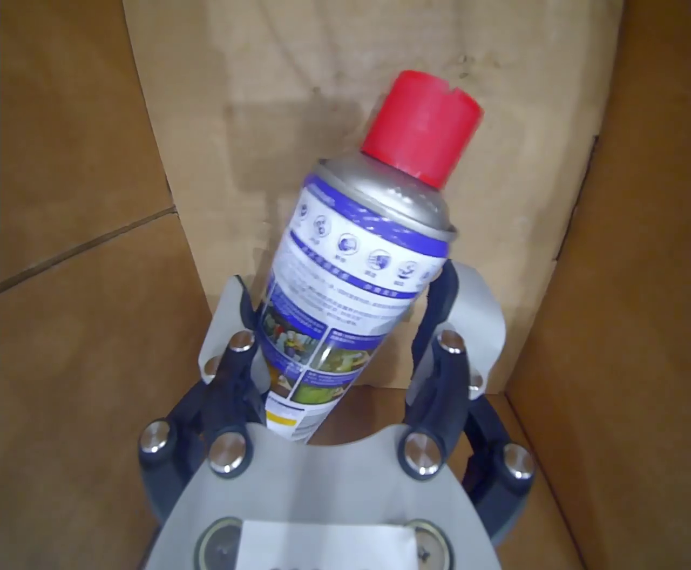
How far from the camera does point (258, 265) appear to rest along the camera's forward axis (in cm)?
16.1

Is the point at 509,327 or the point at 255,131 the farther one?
the point at 509,327

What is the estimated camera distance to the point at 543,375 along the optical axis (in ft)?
0.502

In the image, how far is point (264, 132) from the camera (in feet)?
0.407

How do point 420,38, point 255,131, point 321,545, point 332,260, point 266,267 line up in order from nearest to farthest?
point 321,545, point 332,260, point 420,38, point 255,131, point 266,267

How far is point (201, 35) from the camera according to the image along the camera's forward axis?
4.17 inches

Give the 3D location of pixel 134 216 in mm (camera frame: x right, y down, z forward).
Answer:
(-98, -30, 120)

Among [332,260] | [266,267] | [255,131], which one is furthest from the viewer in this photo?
[266,267]

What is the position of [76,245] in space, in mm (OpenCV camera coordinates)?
(-101, -13, 94)

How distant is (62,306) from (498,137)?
0.634 feet

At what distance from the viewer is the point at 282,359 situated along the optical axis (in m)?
0.092

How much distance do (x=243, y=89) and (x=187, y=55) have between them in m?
0.030

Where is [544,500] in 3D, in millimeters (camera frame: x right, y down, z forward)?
(119, 127, 133)

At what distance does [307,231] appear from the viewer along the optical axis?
3.05 inches

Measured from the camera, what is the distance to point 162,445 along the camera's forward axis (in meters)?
0.064

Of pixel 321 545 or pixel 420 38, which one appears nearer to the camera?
pixel 321 545

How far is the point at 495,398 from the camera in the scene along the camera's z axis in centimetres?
19.4

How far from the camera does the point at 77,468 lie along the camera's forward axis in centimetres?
9.0

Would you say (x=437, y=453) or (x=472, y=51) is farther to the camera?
(x=472, y=51)

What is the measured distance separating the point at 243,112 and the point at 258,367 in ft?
0.382

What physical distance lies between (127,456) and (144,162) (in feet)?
0.467

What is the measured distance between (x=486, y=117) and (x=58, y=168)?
6.84 inches

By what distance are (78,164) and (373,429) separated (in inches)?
8.38
